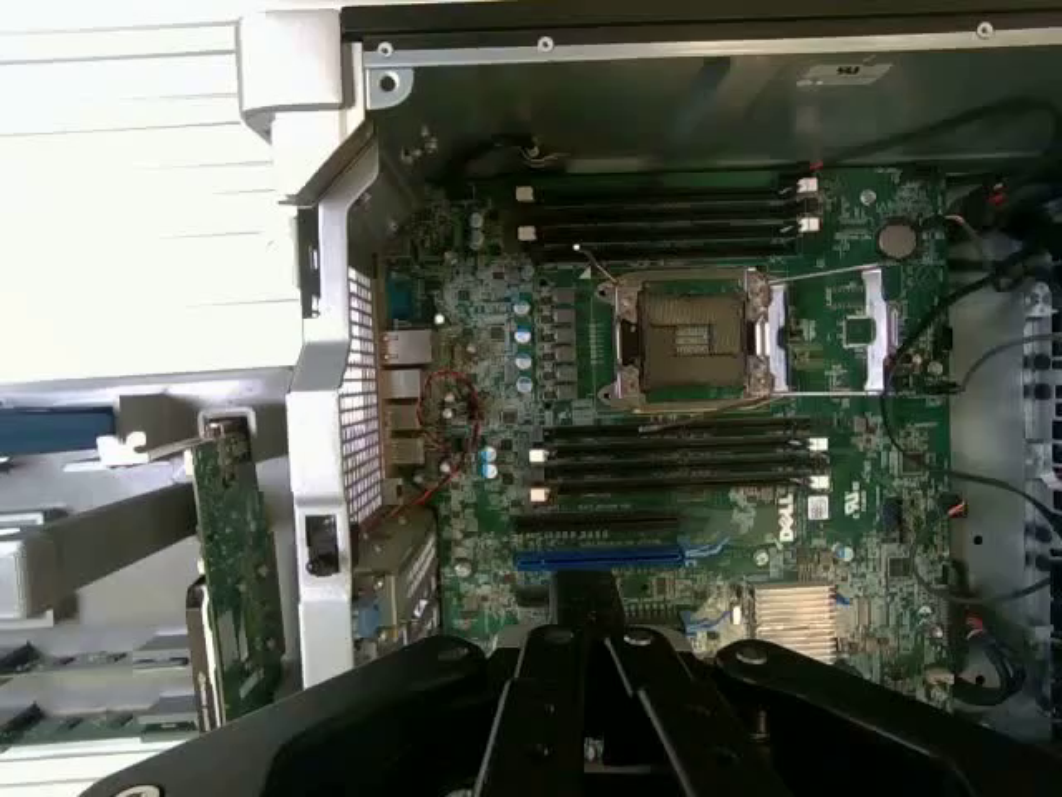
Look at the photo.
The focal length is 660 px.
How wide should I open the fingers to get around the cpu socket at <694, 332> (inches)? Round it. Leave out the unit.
3
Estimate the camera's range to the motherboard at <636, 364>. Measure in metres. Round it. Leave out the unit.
0.35
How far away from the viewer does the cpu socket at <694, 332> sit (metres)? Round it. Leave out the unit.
0.35
